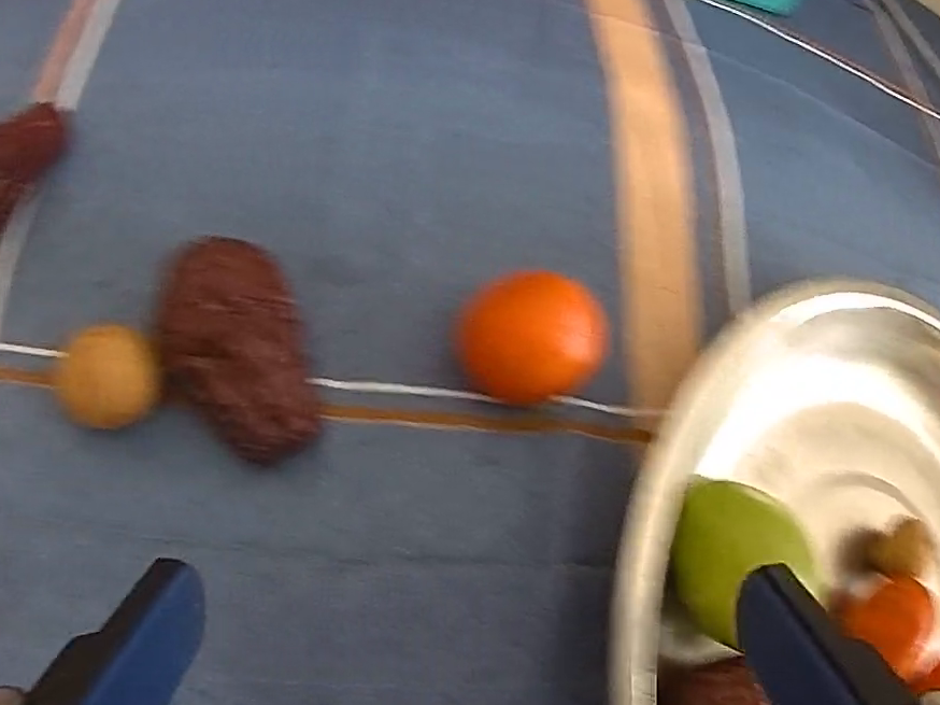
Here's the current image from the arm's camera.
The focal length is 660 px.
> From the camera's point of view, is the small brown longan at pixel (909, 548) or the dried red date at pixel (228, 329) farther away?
The small brown longan
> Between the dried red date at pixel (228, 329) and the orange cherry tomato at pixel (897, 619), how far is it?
Roughly 20.2cm
